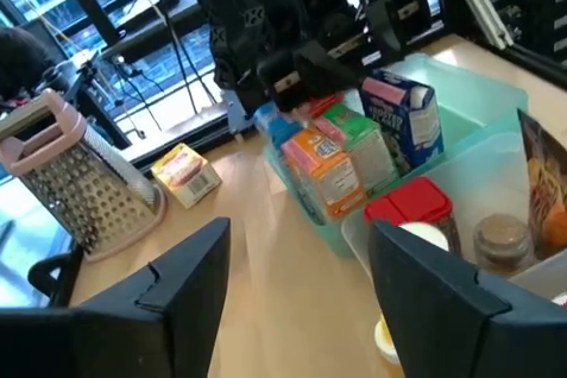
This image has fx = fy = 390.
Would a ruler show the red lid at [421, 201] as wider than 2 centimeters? Yes
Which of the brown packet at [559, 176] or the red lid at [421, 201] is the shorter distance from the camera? The brown packet
